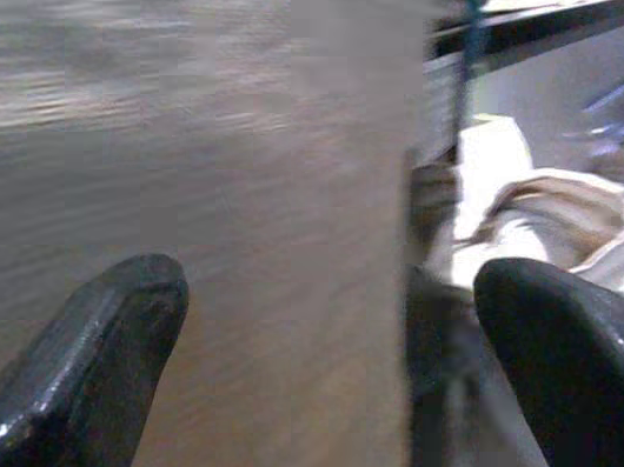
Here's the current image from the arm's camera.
> Estimate how far from the lens the cloth @ 208,179 is. No need to be exact.
6 in.
> What's the z-distance of the point at 290,277 from the camera? No need to be exact.
7 in.
> Assess if the point at 508,269 is at a larger distance from the camera than the point at 437,95. True or false?
False.
> what is distance of the point at 509,262 to the camera
No need to be exact.
4 in.
> How far does the point at 390,61 lie from the point of view of this shot? No need to be exact.
8 in.
> The cloth @ 208,179 to the point at 509,262, how far? No need to be exact.
3 in.
> I need to know which is nearer the camera, the point at 247,461 or the point at 26,54.
The point at 26,54.
